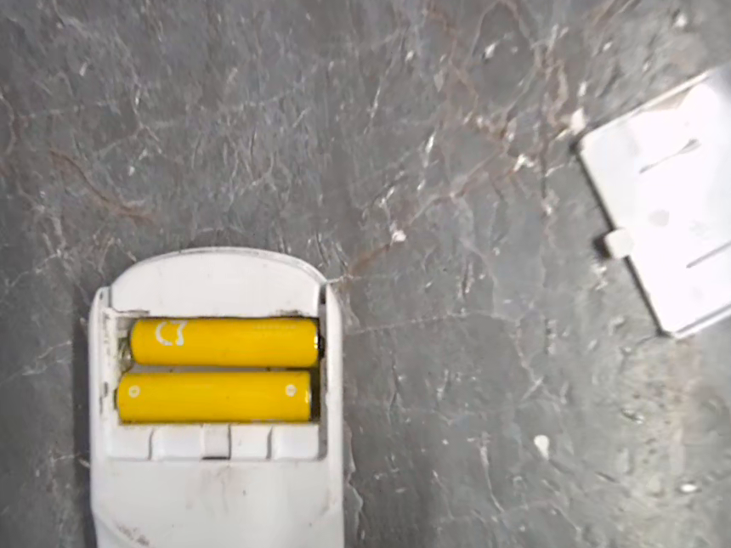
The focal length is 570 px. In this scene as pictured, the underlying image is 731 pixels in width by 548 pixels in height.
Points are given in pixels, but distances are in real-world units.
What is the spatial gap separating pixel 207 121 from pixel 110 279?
0.044 metres

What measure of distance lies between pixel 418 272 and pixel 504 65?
0.163 feet

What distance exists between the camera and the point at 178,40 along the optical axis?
140 mm

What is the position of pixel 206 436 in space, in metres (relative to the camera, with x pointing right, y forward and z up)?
(-0.035, 0.121, -0.034)

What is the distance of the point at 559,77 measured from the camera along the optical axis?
0.143 meters

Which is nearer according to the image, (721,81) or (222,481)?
(222,481)

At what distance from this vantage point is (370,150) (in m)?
0.140

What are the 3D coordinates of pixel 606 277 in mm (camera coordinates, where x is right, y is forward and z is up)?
(55, 141, -1)

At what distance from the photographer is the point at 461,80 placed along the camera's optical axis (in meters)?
0.142

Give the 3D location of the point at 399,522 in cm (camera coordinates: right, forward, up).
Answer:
(0.8, 13.6, -5.6)

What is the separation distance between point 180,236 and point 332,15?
0.204ft

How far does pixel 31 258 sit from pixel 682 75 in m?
0.162

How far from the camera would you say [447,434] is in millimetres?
138

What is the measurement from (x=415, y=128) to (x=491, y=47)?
0.025 m

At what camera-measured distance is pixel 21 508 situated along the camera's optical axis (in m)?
0.132

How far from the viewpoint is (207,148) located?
5.46 inches

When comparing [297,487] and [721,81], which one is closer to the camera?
[297,487]

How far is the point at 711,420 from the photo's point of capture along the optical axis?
0.140 metres

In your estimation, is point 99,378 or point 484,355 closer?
point 99,378

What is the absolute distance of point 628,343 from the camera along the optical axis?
0.461 feet

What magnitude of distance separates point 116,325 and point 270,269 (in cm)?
3.7
